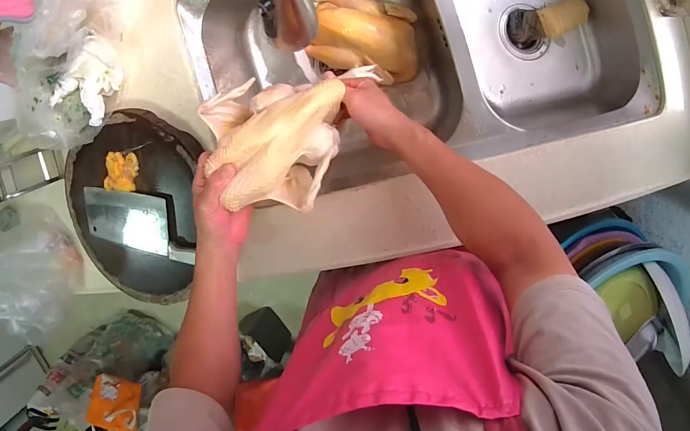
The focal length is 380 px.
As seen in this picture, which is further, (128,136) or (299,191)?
(128,136)

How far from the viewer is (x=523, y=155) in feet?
1.625

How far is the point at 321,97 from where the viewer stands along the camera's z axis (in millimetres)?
428

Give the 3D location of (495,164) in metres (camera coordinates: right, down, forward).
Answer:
(0.219, -0.069, 0.505)

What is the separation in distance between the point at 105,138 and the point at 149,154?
0.325 ft

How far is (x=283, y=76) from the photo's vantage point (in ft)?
2.427

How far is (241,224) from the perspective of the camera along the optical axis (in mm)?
478

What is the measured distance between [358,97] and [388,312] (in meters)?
0.265

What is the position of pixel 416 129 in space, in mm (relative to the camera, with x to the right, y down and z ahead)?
(91, -106, 452)

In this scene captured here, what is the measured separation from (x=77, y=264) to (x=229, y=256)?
1.744 ft

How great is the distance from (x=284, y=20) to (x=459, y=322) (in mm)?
305

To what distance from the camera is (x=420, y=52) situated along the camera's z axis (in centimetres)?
65.9

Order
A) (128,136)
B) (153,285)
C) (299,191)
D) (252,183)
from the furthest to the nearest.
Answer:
(153,285)
(128,136)
(299,191)
(252,183)

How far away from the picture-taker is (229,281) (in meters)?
0.466

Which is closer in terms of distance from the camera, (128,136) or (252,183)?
(252,183)

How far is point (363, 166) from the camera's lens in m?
0.673

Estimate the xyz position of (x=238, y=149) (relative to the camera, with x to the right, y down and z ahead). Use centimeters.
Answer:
(-12.1, -7.6, 41.1)

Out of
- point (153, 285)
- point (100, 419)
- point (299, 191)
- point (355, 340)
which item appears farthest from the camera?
point (100, 419)

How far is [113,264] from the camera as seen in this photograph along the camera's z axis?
0.642 m

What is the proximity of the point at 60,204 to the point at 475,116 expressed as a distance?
36.09 inches

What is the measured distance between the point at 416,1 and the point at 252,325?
1428 mm

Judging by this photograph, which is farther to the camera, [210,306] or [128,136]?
[128,136]

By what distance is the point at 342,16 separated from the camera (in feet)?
1.868
